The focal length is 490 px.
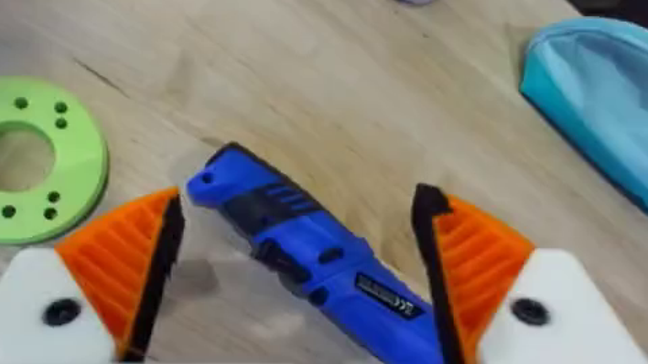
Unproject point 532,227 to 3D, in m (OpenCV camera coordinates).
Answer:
(0.166, 0.036, 0.410)

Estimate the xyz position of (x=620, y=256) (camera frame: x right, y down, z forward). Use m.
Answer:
(0.254, 0.065, 0.446)

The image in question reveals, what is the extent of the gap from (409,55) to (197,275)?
231 mm

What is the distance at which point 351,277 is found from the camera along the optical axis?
0.256 metres

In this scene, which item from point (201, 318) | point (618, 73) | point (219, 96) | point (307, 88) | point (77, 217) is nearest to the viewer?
point (77, 217)

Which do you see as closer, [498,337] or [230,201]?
[498,337]

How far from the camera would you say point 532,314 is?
0.130m

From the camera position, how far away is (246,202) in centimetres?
26.5

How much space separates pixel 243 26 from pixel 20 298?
0.251 metres

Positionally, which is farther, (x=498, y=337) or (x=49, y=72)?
(x=49, y=72)

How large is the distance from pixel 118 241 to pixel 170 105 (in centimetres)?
16.6

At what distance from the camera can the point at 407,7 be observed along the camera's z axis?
39.5 centimetres

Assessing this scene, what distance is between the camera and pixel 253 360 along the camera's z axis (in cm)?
29.5

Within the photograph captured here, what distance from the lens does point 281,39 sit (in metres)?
0.342

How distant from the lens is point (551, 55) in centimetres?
40.9

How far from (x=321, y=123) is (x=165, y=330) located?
16.9 cm

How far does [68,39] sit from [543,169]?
14.59 inches

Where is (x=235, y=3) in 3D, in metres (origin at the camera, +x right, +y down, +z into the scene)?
(-0.060, -0.122, 0.332)

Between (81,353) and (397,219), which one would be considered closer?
(81,353)

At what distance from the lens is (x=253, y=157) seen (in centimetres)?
27.8

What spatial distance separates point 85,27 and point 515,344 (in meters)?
0.283

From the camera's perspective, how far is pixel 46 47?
275mm

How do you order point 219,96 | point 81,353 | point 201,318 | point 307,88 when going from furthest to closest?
1. point 307,88
2. point 219,96
3. point 201,318
4. point 81,353
